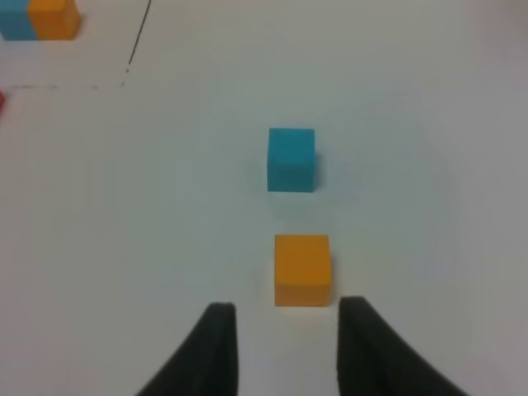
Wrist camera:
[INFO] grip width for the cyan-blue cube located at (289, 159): 0.040 m
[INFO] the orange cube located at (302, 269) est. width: 0.039 m
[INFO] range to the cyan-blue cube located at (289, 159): 0.408 m
